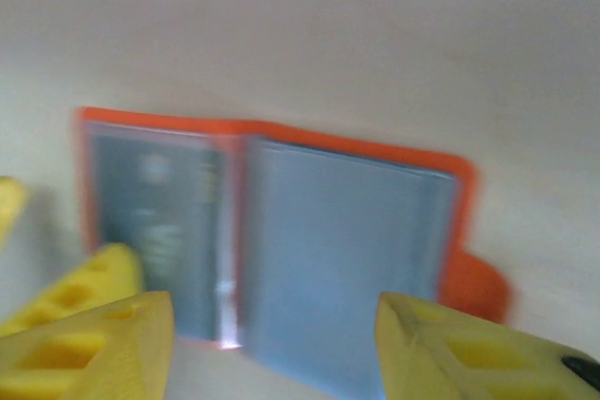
Q: Give me the depth of the open card holder seen at <334, 236>.
A: About 137 millimeters.
Q: Is the open card holder seen at <334, 236> located on the left relative to the gripper in this image?
A: No.
